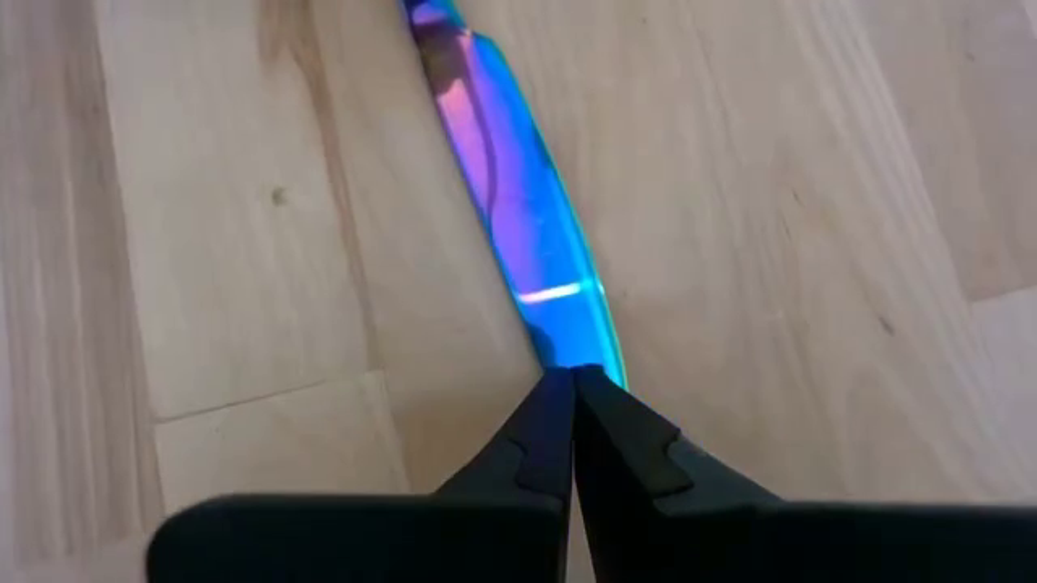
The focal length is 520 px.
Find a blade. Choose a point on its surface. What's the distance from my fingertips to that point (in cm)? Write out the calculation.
Where the fingertips would meet: pixel (572, 384), depth ≈ 10.9 cm
Blade: pixel (516, 188), depth ≈ 11.2 cm
Forward = object depth − fingertip depth = 11.2 − 10.9 = 0.3 cm
Right of the fingertips ≈ -1.2 cm
Down from the fingertips ≈ -4.1 cm
Total distance = √(forward² + right² + down²) = √(0.3² + (-1.2)² + (-4.1)²) = 4.3 cm
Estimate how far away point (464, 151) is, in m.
0.11
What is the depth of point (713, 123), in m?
0.13
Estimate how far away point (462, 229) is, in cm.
11.7
